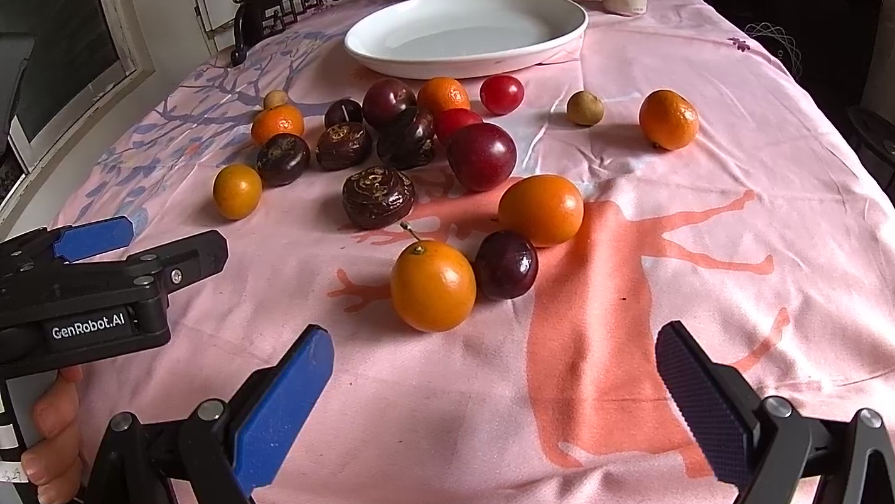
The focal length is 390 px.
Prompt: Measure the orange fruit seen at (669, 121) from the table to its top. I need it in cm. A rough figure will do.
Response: Roughly 3 cm.

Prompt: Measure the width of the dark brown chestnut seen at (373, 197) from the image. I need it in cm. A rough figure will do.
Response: Roughly 4 cm.

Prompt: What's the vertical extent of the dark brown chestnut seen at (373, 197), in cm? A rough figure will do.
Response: Roughly 2 cm.

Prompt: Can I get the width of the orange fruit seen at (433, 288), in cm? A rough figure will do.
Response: Roughly 3 cm.

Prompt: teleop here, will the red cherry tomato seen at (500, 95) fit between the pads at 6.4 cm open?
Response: Yes.

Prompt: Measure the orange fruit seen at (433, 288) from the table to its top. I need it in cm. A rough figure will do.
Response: Roughly 3 cm.

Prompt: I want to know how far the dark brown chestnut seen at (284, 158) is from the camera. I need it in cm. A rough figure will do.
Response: Roughly 24 cm.

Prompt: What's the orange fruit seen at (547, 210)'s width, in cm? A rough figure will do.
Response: Roughly 4 cm.

